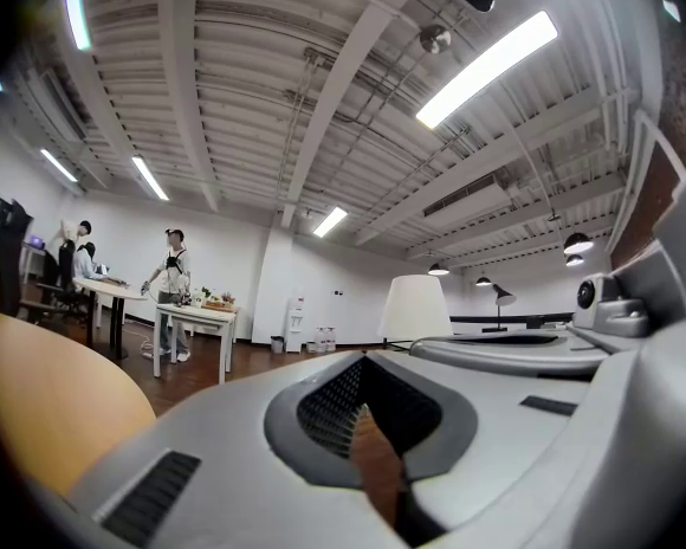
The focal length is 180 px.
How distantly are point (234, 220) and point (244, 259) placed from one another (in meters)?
0.872

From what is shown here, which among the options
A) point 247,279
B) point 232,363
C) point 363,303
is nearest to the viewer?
point 232,363

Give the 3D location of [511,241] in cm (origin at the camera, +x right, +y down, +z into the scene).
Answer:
(458.9, -83.0, 361.7)

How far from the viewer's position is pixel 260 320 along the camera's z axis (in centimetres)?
334.7

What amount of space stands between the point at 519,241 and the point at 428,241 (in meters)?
2.623

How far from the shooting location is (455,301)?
496.8cm

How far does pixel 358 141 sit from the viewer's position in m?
1.827

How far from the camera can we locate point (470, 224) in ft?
10.702

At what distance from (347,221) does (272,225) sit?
1653mm

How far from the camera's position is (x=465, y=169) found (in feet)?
5.693

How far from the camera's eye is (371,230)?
3.826 meters

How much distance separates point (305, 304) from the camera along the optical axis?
3.830m

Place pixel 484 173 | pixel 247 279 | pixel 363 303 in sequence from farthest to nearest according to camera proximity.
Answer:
pixel 363 303
pixel 247 279
pixel 484 173

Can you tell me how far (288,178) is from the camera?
103.33 inches

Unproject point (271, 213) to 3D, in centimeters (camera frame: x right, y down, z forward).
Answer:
(-163.2, -135.6, 376.8)

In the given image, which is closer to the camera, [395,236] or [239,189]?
[239,189]

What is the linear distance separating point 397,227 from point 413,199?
1363 mm

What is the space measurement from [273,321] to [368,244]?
296.6 cm

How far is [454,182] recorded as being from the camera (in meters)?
1.918

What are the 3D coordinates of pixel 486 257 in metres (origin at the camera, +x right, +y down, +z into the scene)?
(4.191, -0.453, 4.266)

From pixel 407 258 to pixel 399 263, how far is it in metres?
0.304

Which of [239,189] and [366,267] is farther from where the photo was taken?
[366,267]

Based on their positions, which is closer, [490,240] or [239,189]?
[239,189]
